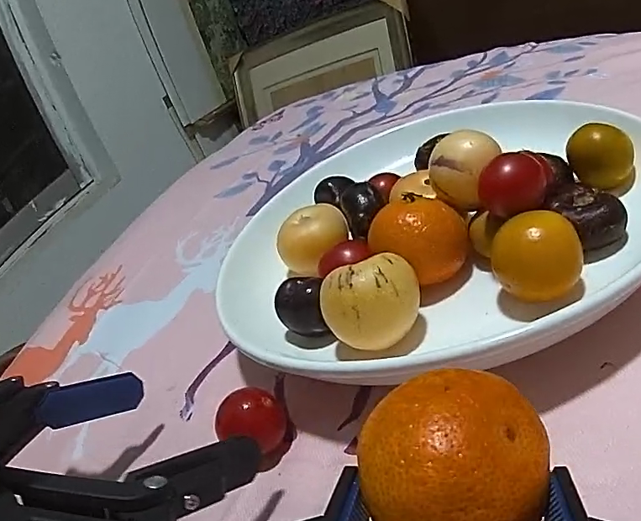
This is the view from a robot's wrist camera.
Q1. Looking at this photo, what's the depth of the orange located at column 455, row 465?
A1. 9.3 cm.

Q2. Looking at this photo, what's the depth of the tomato located at column 249, row 418?
A2. 20.1 cm.

Q3. Looking at this photo, what's the depth of the spot at column 207, row 308?
A3. 35.0 cm.

Q4. Looking at this photo, what's the depth of the spot at column 347, row 55?
A4. 145.9 cm.

